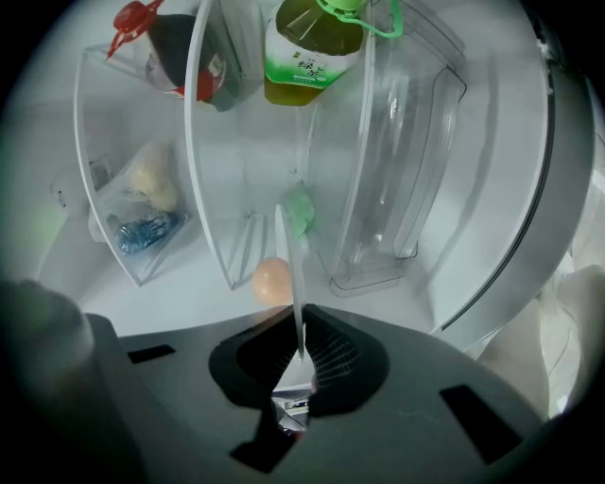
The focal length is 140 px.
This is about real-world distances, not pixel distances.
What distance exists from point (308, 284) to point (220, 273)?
0.138 m

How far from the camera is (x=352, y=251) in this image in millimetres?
192

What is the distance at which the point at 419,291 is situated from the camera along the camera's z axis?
0.653 ft

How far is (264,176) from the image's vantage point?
37.5 cm

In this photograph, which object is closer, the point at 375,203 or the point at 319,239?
the point at 375,203

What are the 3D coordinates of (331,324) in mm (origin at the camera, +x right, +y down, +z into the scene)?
(16, 51, 75)

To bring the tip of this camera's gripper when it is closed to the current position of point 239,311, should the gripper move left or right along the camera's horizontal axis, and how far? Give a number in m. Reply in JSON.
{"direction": "left", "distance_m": 0.084}

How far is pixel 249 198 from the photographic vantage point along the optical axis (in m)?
0.403

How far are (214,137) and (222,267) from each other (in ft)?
1.109

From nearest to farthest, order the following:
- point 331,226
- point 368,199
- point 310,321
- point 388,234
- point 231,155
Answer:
point 310,321 → point 368,199 → point 388,234 → point 331,226 → point 231,155

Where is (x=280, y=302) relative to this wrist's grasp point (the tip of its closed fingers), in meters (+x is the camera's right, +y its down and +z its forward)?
(-0.015, 0.008, 0.020)

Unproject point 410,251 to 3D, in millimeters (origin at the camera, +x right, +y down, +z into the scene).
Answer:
(163, 21, 186)

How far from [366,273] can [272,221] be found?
0.938 feet

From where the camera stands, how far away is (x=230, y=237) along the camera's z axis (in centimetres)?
32.4

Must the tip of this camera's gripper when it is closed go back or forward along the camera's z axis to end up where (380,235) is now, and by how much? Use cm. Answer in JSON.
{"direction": "forward", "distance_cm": 7.3}

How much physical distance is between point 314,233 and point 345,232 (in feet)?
0.511

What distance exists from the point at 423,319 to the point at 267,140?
501mm

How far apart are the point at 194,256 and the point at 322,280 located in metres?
0.266

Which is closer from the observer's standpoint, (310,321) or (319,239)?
(310,321)

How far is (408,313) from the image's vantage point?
0.184 metres

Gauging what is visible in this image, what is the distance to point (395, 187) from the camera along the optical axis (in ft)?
0.474

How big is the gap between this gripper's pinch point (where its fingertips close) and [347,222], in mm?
115

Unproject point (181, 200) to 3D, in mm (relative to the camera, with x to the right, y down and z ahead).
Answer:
(-361, -111, 339)

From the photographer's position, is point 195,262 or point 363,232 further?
point 195,262

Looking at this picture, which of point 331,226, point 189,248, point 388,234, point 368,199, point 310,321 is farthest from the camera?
point 189,248

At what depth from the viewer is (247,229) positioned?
35.7cm

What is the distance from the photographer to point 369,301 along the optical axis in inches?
8.19
